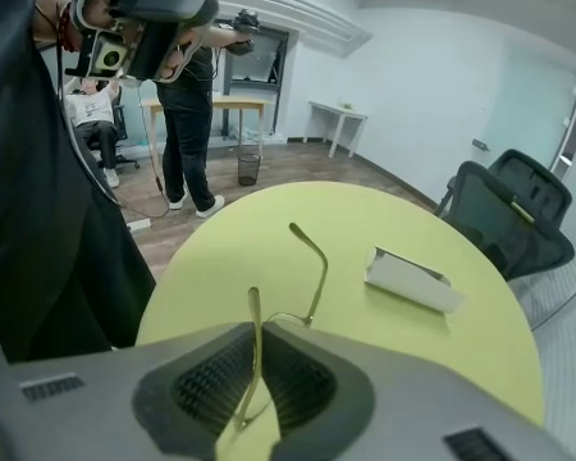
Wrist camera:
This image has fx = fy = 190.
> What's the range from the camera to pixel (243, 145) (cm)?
~280.8 centimetres.
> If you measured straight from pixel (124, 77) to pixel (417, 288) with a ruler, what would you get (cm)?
~48.5 centimetres.
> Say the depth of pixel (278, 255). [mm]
~318 millimetres.
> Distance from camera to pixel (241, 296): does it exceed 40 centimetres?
No.
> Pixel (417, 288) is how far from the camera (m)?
~0.273 metres.
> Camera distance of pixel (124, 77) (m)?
~0.133 metres.
